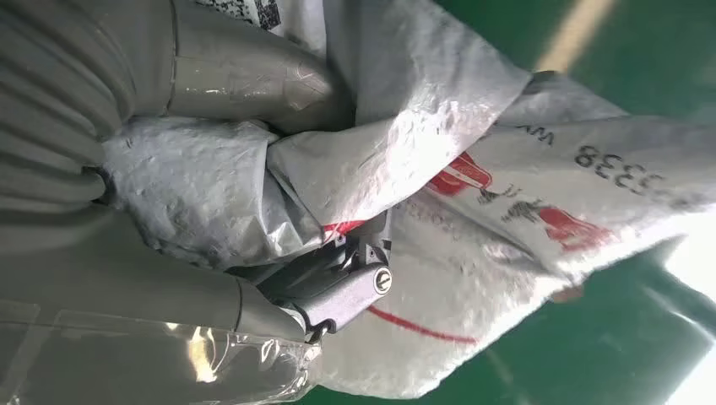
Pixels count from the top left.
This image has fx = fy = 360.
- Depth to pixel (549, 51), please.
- About 0.189 metres.
